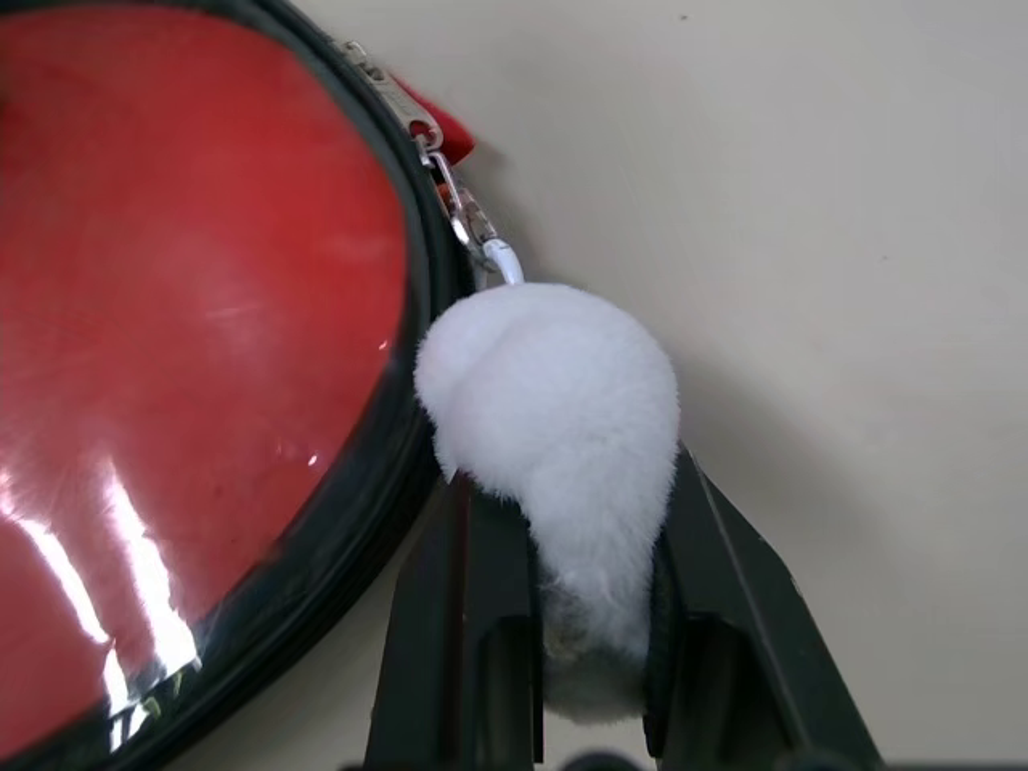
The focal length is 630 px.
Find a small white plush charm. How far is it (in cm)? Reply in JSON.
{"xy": [548, 392], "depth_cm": 6.7}
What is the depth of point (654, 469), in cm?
6.7
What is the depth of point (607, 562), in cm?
6.2
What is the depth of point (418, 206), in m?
0.118
